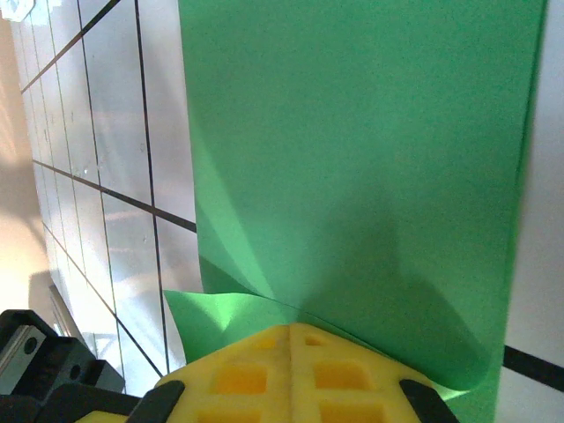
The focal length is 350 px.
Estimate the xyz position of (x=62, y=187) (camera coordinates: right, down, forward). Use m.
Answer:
(-0.235, -0.030, 0.369)

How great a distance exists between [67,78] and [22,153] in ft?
1.343

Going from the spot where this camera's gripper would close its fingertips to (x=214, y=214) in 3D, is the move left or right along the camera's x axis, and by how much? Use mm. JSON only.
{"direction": "left", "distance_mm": 25}

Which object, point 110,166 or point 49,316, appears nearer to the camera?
point 110,166

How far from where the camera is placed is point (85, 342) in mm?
410

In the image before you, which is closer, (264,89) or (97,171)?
(264,89)

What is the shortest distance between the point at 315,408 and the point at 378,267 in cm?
3.0

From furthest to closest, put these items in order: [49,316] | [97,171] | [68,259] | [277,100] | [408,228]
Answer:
[49,316]
[68,259]
[97,171]
[277,100]
[408,228]

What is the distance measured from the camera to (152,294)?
192 millimetres

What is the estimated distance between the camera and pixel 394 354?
7.3 centimetres

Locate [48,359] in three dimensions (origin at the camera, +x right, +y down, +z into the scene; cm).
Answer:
(-9.6, 5.9, 14.2)

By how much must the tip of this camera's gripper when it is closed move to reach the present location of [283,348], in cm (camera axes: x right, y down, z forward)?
(-0.2, -0.5, -1.7)

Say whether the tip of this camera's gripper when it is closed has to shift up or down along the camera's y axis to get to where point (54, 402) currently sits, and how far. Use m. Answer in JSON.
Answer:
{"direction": "down", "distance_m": 0.024}

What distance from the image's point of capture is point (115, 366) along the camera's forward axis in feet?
0.972

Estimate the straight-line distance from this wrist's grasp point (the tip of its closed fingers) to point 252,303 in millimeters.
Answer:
21

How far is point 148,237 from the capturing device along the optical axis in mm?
182

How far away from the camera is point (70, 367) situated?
143mm

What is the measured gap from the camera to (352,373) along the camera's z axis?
0.071 meters

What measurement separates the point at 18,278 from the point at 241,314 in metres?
0.686

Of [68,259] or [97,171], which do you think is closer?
[97,171]

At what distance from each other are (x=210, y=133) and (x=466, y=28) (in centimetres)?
8.2

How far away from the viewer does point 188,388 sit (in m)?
0.062

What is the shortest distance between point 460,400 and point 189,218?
10.9cm

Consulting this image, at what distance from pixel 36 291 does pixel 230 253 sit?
0.691 meters

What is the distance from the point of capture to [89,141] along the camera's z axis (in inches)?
9.77

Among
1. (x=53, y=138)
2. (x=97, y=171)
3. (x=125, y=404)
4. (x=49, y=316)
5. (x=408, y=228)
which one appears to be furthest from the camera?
(x=49, y=316)

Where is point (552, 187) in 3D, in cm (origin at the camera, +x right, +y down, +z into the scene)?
(3.8, -0.4, 4.9)
